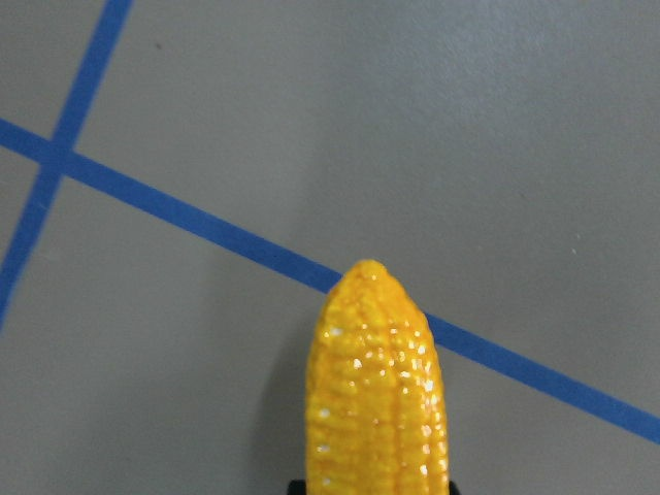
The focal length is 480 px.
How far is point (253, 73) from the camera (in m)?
0.189
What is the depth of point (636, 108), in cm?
18.8
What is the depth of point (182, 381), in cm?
19.4
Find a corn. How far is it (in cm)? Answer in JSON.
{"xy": [374, 407], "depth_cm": 13.2}
